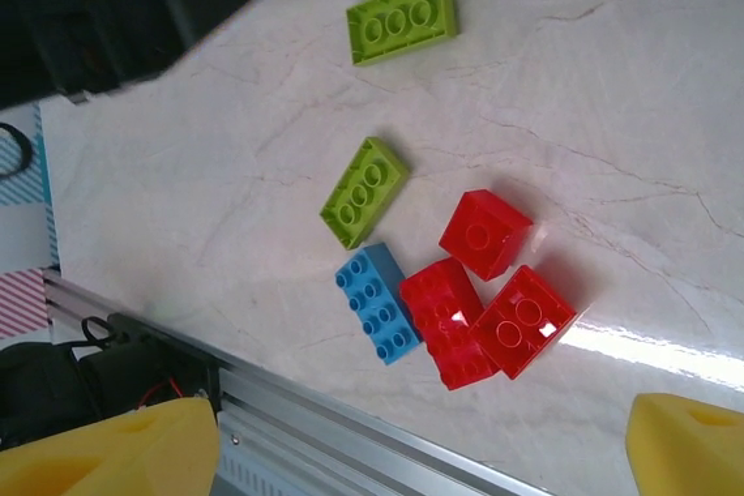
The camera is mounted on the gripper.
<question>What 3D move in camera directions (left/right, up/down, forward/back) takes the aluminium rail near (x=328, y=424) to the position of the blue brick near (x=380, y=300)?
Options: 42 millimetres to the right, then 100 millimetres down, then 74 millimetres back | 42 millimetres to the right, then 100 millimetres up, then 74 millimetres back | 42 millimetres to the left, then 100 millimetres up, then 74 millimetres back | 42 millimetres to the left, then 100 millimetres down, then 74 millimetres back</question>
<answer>42 millimetres to the right, then 100 millimetres up, then 74 millimetres back</answer>
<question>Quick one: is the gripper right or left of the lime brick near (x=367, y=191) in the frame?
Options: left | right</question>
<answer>right</answer>
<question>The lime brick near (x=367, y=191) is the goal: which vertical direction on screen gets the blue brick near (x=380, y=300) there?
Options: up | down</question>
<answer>up</answer>
